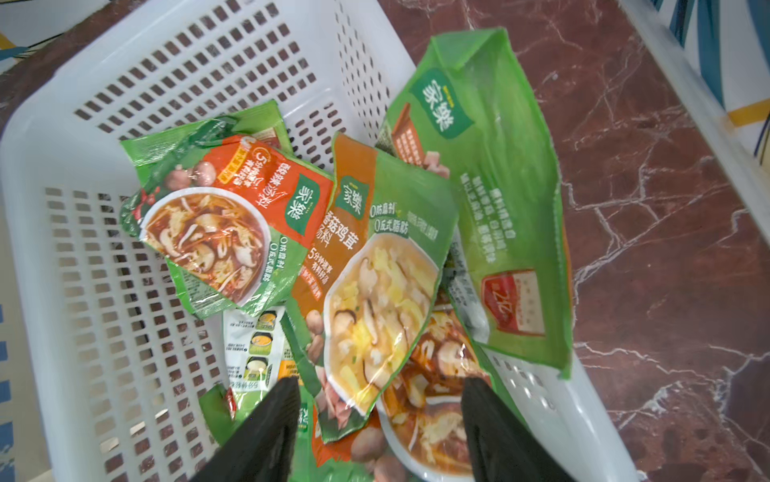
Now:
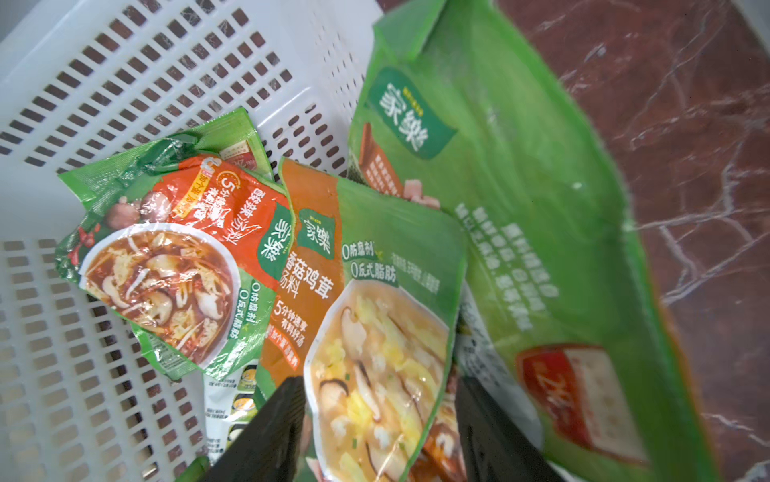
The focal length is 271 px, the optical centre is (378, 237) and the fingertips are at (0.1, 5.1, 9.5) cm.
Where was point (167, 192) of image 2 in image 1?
[214, 162]
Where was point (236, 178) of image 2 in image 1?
[267, 153]
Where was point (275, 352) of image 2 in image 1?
[304, 286]
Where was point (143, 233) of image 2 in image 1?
[193, 194]
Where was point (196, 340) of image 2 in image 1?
[235, 283]
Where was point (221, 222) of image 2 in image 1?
[255, 189]
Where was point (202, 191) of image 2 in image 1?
[241, 162]
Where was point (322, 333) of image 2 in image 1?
[343, 275]
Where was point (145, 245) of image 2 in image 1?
[194, 205]
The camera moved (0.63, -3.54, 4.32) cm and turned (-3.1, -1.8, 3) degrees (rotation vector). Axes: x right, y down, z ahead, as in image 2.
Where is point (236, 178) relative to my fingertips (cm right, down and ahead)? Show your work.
Same point in image 1: (267, 153)
Lens distortion: small
Without the rotation = (267, 153) rotated by (3.1, 1.8, -3) degrees = (270, 144)
Disparity in x = 270 - 236 = 34 px
Pixels from centre = 270 - 378 = -108 px
Depth = (focal length · move right - pixels from centre · move ahead) / disparity = (271 · 0.63 - (-108) · 4.32) / 34 = (170.73 - (-466.56)) / 34 = 637.29 / 34 = 18.7 cm
Right of the camera ≈ -9.8 cm
Down from the camera ≈ -3.8 cm
Offset = (right, down, depth) - fingertips = (-9.8, -3.8, 18.7) - (0.1, 5.1, 9.5) = (-9.9, -8.9, 9.2) cm
Between the fingers? no
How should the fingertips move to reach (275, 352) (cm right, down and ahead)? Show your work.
Same point in image 1: (304, 286)
Lens distortion: small
Without the rotation = (304, 286) rotated by (3.1, 1.8, -3) degrees = (316, 274)
Disparity in y = 274 - 352 = -78 px
Pixels from centre = 274 - 237 = 37 px
Depth = (focal length · move down - pixels from centre · move ahead) / disparity = (271 · (-3.54) - 37 · 4.32) / (-78) = (-959.34 - 159.84) / (-78) = -1119.18 / (-78) = 14.3 cm
Right of the camera ≈ -5.5 cm
Down from the camera ≈ 5.7 cm
Offset = (right, down, depth) - fingertips = (-5.5, 5.7, 14.3) - (0.1, 5.1, 9.5) = (-5.6, 0.6, 4.8) cm
Between the fingers? no
